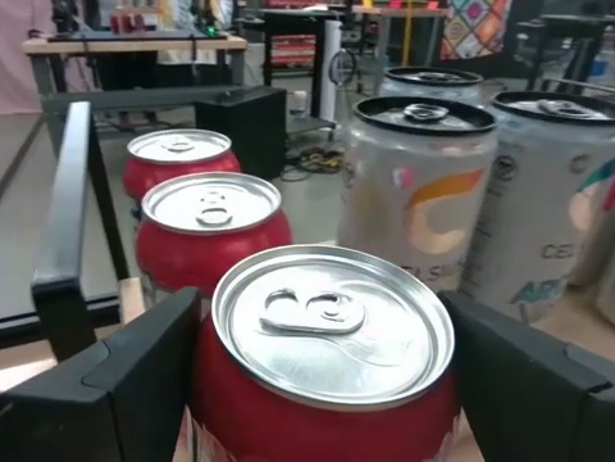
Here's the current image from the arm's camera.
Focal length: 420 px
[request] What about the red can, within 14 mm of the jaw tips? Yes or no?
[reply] No
